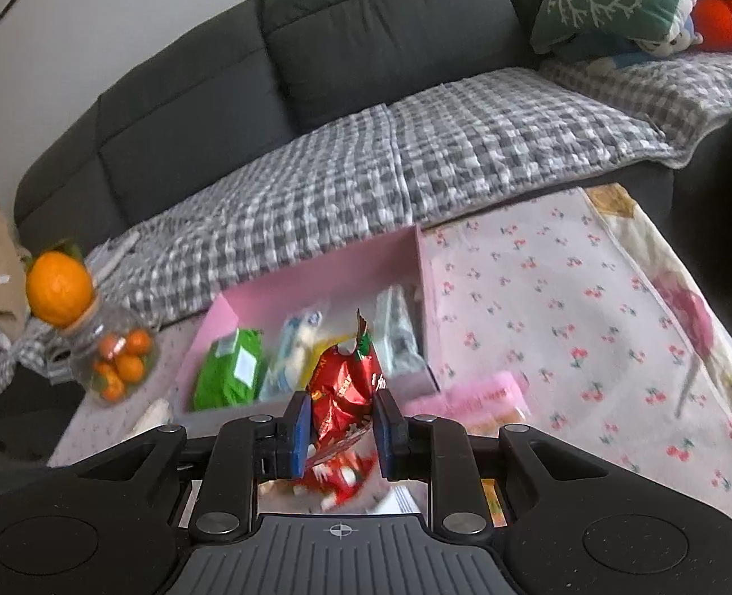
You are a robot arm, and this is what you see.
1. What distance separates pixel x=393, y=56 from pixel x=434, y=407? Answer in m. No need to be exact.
0.76
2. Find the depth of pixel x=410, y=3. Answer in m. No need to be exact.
0.73
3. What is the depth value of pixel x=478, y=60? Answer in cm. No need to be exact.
76
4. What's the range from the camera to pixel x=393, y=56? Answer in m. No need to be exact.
0.77
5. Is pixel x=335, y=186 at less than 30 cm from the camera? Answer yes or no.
No
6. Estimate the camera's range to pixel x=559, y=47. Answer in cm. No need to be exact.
66
